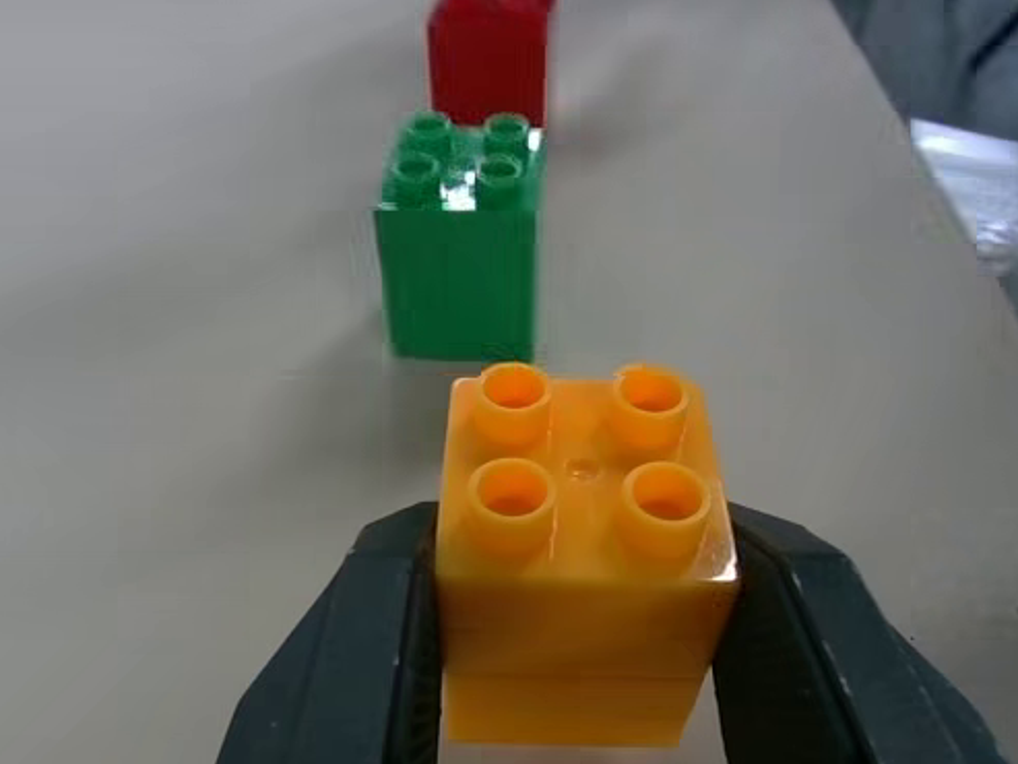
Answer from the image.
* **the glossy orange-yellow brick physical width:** 3.1 centimeters
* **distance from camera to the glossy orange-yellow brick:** 8.6 centimeters
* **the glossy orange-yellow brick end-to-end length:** 4.8 centimeters
